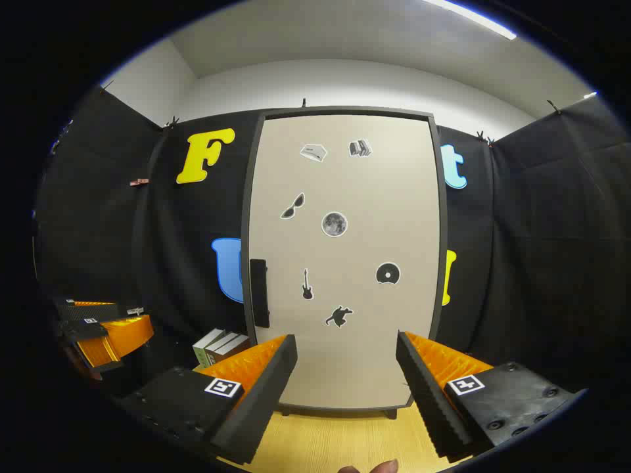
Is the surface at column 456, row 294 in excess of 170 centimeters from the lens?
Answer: No.
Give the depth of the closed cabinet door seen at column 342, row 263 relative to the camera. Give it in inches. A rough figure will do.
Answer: Around 14 inches.
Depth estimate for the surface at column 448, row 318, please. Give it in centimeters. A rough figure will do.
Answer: Around 86 centimeters.
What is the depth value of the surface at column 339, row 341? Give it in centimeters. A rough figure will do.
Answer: Around 36 centimeters.
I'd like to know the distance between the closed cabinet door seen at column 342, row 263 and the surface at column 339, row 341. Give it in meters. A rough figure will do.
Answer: Around 0.18 meters.
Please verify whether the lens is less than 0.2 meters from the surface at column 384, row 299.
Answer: No.
